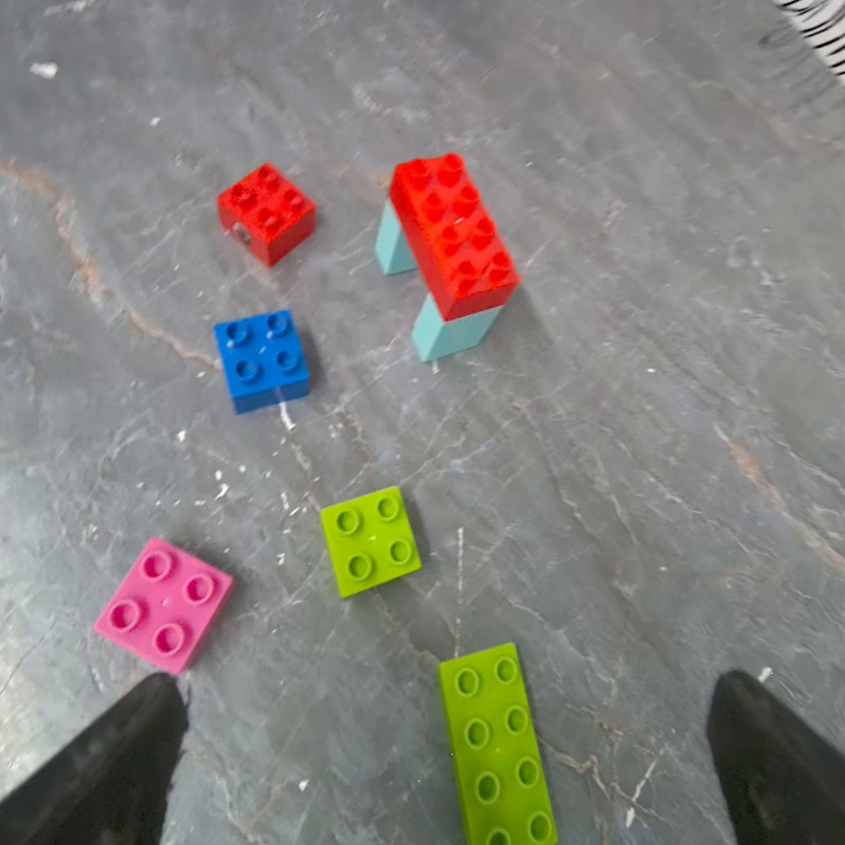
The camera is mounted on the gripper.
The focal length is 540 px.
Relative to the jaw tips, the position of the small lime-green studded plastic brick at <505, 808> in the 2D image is lower.
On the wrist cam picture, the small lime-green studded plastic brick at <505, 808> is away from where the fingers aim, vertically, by 128 mm down.
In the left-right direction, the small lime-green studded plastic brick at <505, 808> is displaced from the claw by 19 mm right.
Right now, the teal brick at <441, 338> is 166 mm from the gripper tips.
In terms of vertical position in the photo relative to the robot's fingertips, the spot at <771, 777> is further down.
